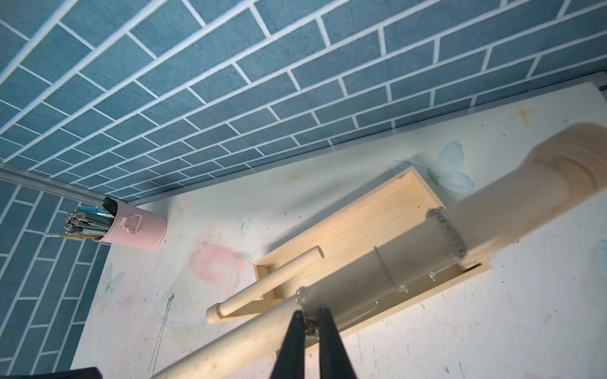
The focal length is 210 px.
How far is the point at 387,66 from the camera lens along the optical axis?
11.94 inches

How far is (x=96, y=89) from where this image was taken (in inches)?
13.36

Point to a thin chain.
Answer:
(387, 270)

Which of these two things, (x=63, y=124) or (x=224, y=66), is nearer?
(x=224, y=66)

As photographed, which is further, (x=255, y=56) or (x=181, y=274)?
(x=181, y=274)

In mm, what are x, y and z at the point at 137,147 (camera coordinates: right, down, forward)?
(-377, -102, 474)

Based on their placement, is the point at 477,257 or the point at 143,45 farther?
the point at 143,45

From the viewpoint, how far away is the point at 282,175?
47.2 cm

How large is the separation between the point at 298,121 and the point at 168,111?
0.234 metres

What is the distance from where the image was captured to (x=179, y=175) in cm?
58.7

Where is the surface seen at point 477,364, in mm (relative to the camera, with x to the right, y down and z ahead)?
(201, 184, 249)

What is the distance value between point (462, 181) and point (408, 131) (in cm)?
12.1

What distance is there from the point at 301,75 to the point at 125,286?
2.203 ft

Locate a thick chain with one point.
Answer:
(448, 234)

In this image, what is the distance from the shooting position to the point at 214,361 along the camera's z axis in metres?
0.111

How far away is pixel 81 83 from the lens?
329 mm

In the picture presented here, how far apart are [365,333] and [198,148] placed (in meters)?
0.468

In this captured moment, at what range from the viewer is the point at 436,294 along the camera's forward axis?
0.261 metres

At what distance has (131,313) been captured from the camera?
1.728 feet
